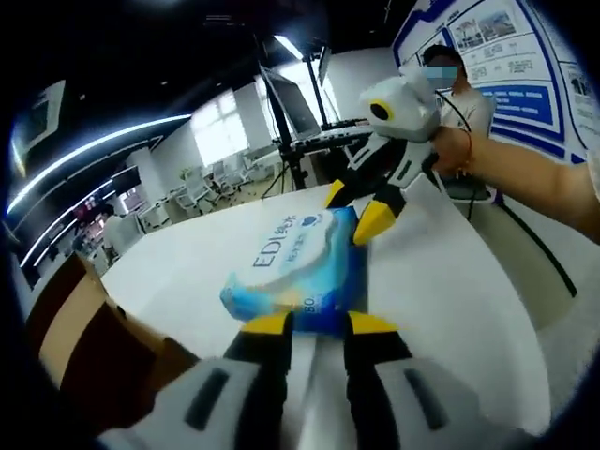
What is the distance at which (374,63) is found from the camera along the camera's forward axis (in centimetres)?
287.7

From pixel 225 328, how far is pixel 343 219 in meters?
0.17

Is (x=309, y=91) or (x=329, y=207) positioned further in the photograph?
(x=309, y=91)

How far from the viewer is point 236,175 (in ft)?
11.88

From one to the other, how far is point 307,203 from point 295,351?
0.977 feet

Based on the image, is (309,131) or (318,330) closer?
(318,330)

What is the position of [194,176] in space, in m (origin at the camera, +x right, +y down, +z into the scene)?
(-1.989, -0.844, 2.756)

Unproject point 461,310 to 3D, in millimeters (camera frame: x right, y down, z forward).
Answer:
(116, 65, 112)

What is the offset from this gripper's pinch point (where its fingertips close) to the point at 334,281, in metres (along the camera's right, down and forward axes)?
(0.016, -0.013, 0.010)

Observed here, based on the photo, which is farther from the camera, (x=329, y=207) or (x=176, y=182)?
(x=176, y=182)

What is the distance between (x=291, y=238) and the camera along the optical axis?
0.17 m

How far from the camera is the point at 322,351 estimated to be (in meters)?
0.13

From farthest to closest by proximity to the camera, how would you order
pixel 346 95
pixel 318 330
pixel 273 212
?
pixel 346 95 → pixel 273 212 → pixel 318 330

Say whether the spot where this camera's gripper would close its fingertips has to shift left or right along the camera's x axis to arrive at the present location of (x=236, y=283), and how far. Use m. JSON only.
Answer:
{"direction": "left", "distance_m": 0.059}

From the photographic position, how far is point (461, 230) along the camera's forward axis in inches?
7.47

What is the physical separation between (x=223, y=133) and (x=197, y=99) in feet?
3.82

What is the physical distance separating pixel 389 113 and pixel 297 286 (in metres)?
0.18

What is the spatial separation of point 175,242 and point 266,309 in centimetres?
47.5

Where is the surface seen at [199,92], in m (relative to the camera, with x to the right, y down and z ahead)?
(-2.518, -2.956, 2.987)

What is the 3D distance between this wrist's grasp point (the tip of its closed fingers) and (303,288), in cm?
1.3

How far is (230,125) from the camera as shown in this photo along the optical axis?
3957 mm

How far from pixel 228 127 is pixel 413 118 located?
497.0cm

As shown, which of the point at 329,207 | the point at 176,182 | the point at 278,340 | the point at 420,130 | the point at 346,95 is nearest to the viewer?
the point at 278,340

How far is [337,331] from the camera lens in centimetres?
12.5

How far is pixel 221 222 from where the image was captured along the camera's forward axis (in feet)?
1.50

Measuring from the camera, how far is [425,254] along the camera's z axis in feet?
0.59

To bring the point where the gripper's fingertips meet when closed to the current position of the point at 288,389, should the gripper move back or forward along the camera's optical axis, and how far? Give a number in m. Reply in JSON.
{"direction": "back", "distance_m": 0.021}
